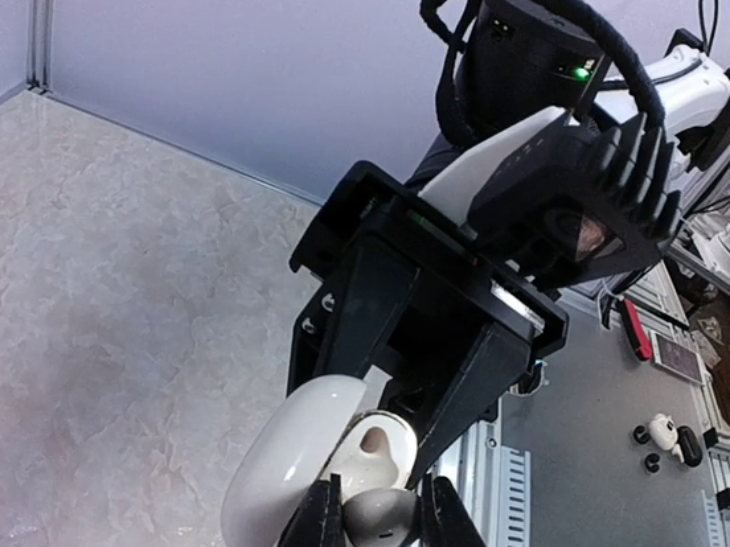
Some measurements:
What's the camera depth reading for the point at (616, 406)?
about 56 cm
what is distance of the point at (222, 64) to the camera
about 58 cm
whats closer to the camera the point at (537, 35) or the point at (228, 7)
the point at (537, 35)
